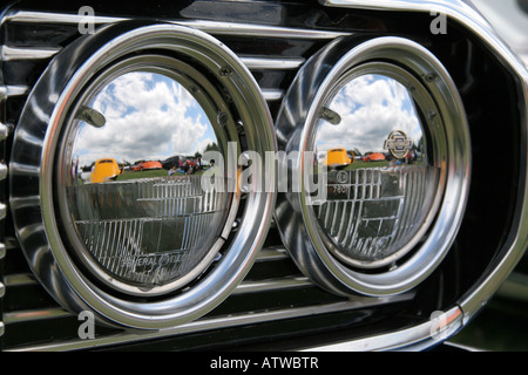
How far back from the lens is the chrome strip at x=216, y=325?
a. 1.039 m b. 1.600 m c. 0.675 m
c
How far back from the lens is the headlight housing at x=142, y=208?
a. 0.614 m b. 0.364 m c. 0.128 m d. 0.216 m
a
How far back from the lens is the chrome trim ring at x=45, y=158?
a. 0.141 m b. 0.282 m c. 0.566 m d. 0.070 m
c
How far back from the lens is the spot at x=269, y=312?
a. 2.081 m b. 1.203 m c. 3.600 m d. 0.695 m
d
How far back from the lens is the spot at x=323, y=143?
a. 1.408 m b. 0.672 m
b
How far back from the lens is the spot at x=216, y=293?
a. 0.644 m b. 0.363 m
a
